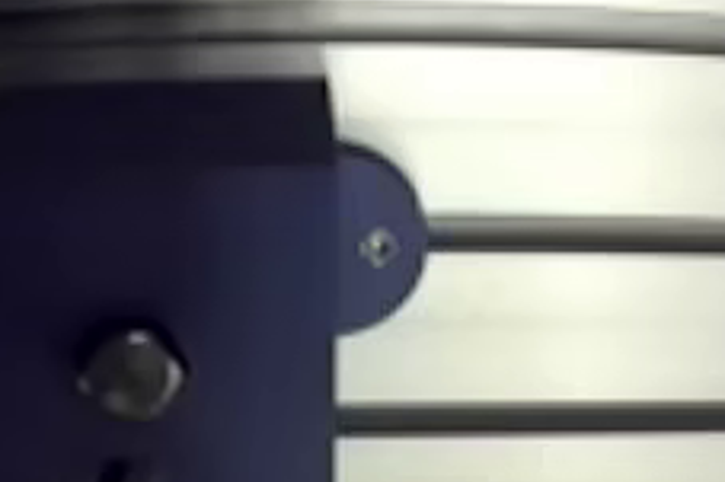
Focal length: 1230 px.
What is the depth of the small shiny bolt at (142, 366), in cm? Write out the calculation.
Real size ≈ 1.7 cm
Edges: (102, 407), (167, 341)
Size in pixels = sqrt((167 - 102)^2 + (407 - 341)^2) = 93 px
Depth = focal length * real size / size in pixels = 1230 * 1.7 / 93 = 22.5 cm
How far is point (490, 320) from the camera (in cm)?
29.6
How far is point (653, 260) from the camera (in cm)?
29.0
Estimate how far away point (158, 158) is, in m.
0.215
